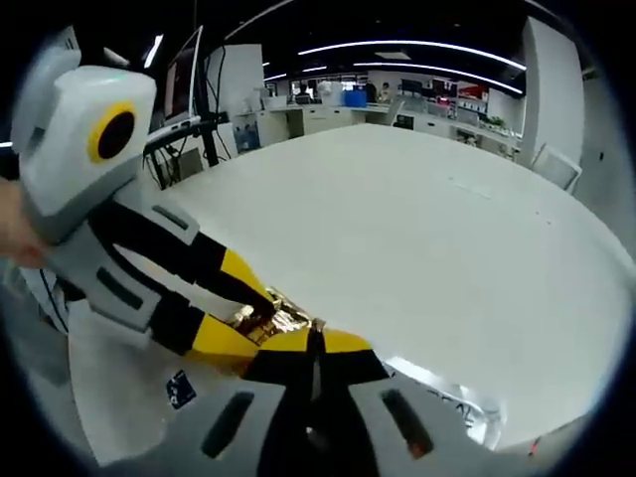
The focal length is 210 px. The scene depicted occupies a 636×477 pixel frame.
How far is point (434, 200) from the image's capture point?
0.252 m

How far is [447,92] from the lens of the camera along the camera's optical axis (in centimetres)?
290.5

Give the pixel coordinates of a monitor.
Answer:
(184, 79)

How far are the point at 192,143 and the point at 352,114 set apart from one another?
1.777 meters

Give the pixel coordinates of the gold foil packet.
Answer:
(285, 322)

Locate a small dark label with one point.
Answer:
(177,388)

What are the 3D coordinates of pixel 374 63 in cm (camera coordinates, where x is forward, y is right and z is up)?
(384.5, 148.0, 450.5)

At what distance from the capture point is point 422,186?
11.33 inches

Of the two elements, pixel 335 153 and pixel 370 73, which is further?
pixel 370 73

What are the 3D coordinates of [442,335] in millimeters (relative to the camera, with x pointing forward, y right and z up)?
(109, 84, -65)

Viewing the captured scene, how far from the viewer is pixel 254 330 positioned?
5.05 inches

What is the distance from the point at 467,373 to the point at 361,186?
0.263 metres

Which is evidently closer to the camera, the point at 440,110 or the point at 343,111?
the point at 343,111

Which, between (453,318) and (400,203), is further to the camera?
(400,203)

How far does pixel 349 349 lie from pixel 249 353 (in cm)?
5.1

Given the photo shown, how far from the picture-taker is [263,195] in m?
0.287

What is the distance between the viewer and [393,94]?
4.017 metres

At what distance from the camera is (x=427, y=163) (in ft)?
1.263

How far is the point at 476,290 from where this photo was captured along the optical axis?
13.1 cm

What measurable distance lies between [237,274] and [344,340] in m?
0.074
